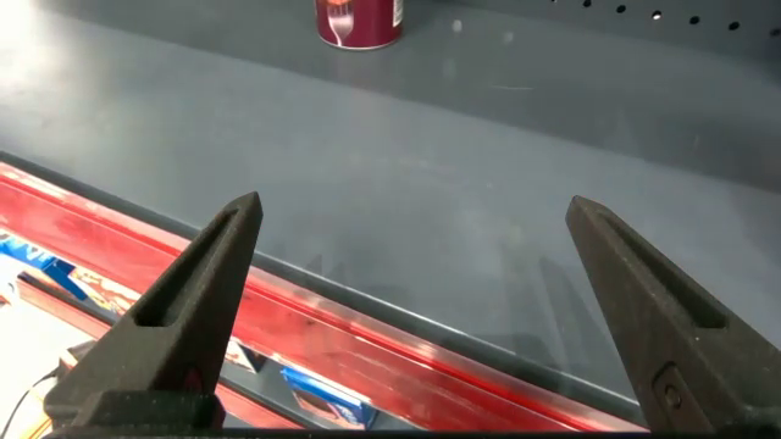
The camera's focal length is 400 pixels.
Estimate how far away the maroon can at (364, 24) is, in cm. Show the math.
Physical size ≈ 6.0 cm
Edges: (316, 24), (399, 24)
Size in the image = 399 - 316 = 83 px
Distance from the camera = focal length × physical size / size in the image = 400 × 6.0 / 83 = 28.9 cm
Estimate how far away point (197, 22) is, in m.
0.31
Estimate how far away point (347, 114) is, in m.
0.24
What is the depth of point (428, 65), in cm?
27.2
